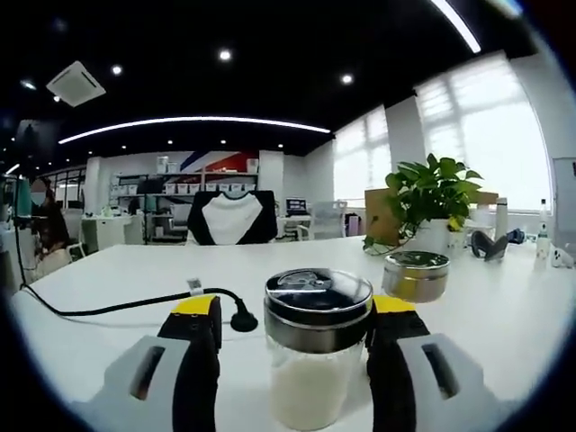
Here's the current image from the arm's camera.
(1) How far away from the viewer does the potted plant at [432, 193] sit?
Solution: Looks like 0.50 meters.
(2) In terms of depth, which comes first from the camera: the plug at [241, 319] or the spot at pixel [305, 157]?
Solution: The plug at [241, 319] is the nearer one.
(3) Give me the range from the camera to the white shirt at [225, 220].
Solution: About 0.90 meters.
